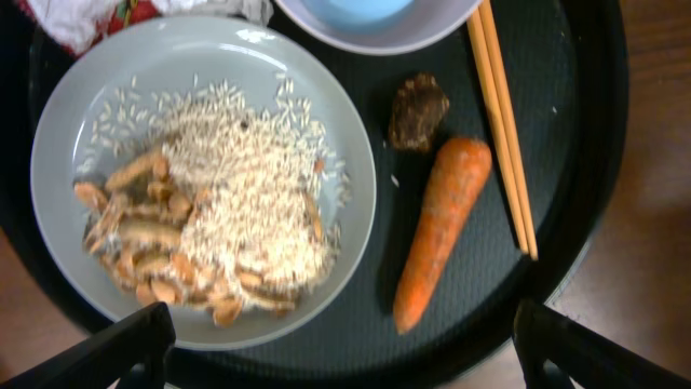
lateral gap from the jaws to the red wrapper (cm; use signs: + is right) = -14.1
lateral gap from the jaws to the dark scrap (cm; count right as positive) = 4.0
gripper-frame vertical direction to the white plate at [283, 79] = up
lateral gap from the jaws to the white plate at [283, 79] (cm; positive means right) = -3.6
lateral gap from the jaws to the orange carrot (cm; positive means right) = 5.6
